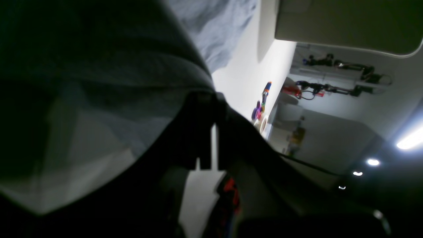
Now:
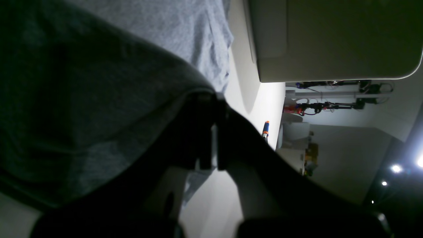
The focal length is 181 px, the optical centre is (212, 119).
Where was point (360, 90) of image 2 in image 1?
[361, 77]
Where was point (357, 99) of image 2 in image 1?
[356, 86]
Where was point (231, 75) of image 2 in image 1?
[255, 13]
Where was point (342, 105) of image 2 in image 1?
[340, 90]
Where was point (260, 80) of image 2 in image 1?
[275, 35]
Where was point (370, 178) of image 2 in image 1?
[344, 168]
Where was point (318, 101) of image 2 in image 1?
[319, 82]
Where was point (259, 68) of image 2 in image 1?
[277, 22]
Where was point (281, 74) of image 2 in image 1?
[296, 32]
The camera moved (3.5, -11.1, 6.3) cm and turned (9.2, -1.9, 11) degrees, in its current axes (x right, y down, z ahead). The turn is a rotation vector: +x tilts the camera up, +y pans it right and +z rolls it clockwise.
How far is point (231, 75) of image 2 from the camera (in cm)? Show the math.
Match in image 1: (255, 13)
Lens distortion: small
Without the rotation = (255, 13) rotated by (-9.2, 1.9, -11) degrees = (241, 42)
Disparity in y = 42 - 75 = -33 px
Pixels from centre = 42 - 119 = -77 px
Depth = (focal length * move down - pixels from centre * move ahead) / disparity = (181 * (-11.1) - (-77) * 6.3) / (-33) = (-2009.1 - (-485.1)) / (-33) = -1524 / (-33) = 46.2 cm
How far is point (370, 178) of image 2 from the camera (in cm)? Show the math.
Match in image 1: (344, 168)
Lens distortion: small
Without the rotation = (344, 168) rotated by (-9.2, 1.9, -11) degrees = (370, 173)
Disparity in y = 173 - 178 = -5 px, too small to triangulate
Depth by eye: about 397.8 cm
